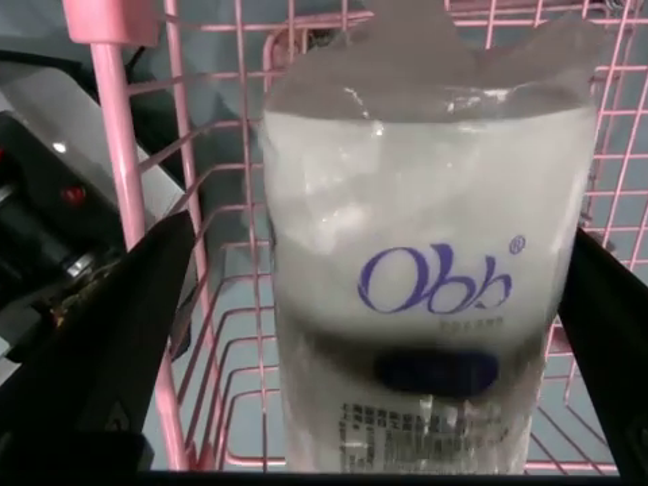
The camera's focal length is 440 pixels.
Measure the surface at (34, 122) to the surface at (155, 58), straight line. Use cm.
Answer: 20.3 centimetres
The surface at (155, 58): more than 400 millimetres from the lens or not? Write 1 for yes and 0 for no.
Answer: 1
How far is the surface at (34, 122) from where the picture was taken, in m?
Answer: 0.577 metres
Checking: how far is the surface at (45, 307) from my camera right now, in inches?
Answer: 32.3 inches
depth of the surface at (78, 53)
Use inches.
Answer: 26.1 inches
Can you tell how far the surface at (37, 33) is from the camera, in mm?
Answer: 656 millimetres
